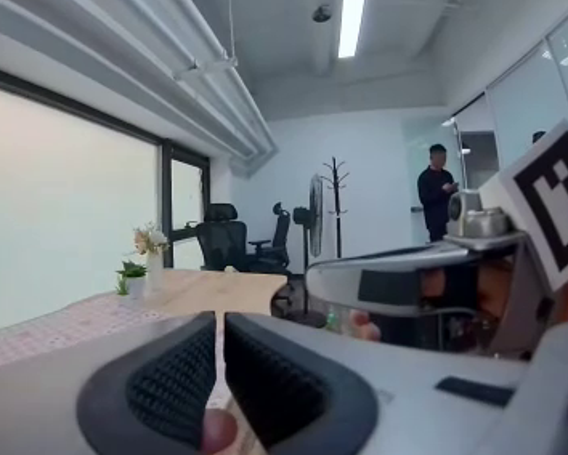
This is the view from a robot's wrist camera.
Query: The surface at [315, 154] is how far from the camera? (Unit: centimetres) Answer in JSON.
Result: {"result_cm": 377.8}
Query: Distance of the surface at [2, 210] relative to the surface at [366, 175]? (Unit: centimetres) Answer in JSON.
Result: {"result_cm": 404.4}
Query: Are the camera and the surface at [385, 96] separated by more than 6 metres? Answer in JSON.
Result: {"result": false}
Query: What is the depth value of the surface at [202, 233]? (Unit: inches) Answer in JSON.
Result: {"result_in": 87.7}
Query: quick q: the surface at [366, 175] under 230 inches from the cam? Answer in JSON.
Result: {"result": true}
